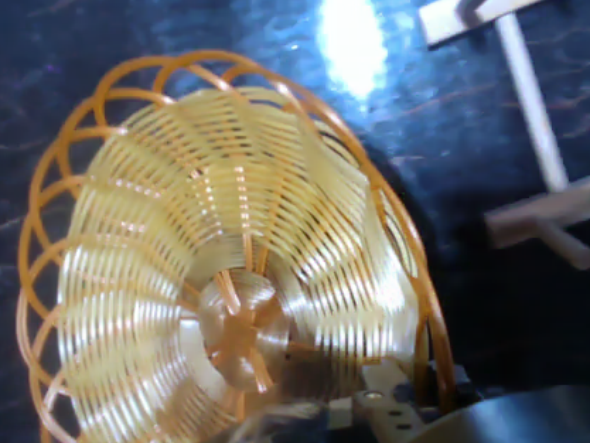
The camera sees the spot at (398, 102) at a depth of 36.3 cm.
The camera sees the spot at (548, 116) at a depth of 36.4 cm.
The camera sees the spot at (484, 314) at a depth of 38.0 cm.
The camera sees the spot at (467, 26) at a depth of 35.7 cm.
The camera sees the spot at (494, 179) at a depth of 36.9 cm.
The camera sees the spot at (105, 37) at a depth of 35.8 cm.
